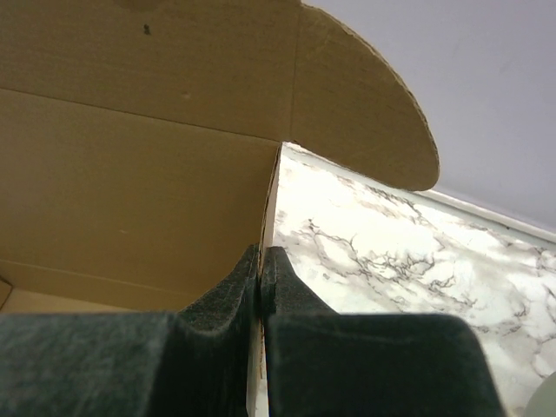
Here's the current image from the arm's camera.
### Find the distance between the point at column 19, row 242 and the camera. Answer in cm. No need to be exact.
Somewhere near 25 cm.

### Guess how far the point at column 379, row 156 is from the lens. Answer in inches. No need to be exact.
That's 5 in.

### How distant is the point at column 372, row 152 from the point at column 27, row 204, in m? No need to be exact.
About 0.20 m apart.

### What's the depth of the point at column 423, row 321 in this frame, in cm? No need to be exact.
I'd estimate 3 cm.

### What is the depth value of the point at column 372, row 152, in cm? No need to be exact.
12 cm from the camera.

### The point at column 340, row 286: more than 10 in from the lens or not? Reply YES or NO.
YES

